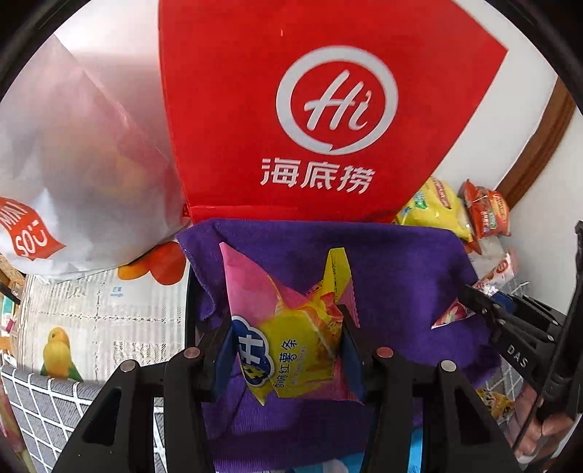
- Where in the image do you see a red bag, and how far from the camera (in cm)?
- column 292, row 109, 12.0 cm
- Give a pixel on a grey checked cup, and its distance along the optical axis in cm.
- grey checked cup not visible
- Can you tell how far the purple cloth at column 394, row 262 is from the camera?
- 23.7 cm
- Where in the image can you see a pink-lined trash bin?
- pink-lined trash bin not found
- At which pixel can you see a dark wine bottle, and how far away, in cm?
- dark wine bottle not visible
